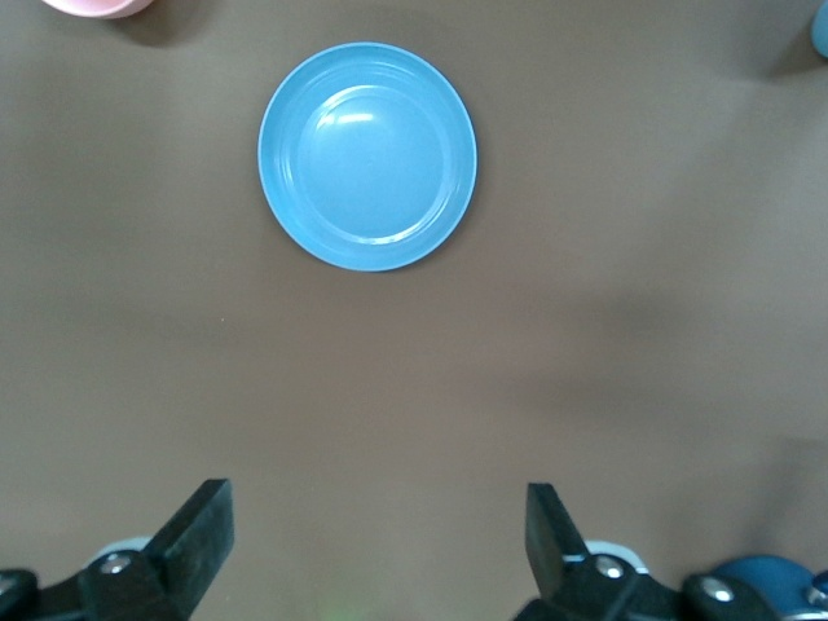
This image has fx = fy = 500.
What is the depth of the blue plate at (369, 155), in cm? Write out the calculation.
True size ≈ 20.3 cm
Edge pixels: (286, 76), (447, 237)
Size in pixels = sqrt((447 - 286)^2 + (237 - 76)^2) = 228 px
Depth = focal length * true size / size in pixels = 500 * 20.3 / 228 = 44.5 cm
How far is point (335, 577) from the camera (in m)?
0.609
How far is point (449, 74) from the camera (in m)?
0.451
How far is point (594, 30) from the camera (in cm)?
43.4
